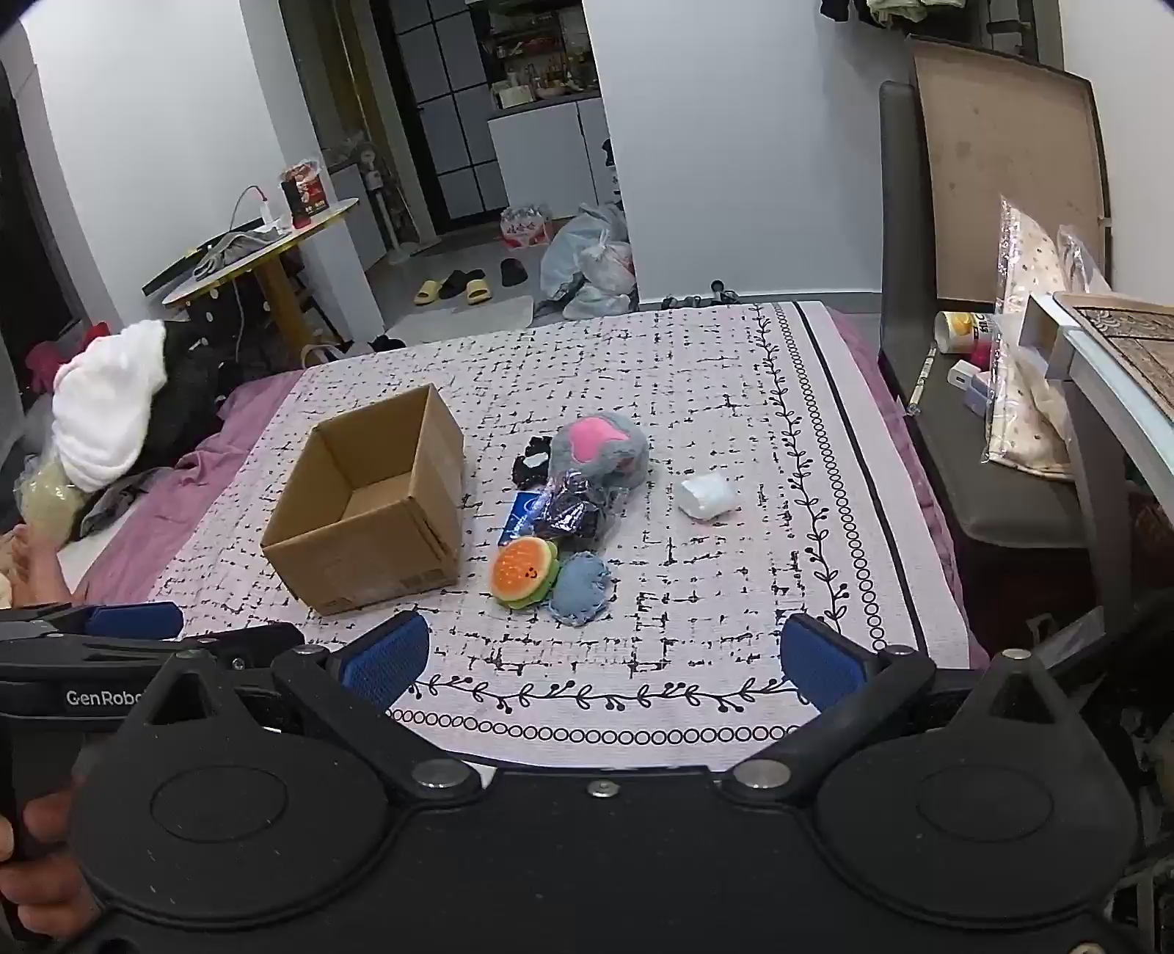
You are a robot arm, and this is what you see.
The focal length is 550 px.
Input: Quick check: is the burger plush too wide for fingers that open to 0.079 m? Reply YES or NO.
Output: NO
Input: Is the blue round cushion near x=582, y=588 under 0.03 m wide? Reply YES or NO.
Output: NO
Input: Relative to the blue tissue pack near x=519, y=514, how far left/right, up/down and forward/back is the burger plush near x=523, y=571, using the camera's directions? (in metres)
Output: right by 0.013; down by 0.040; back by 0.066
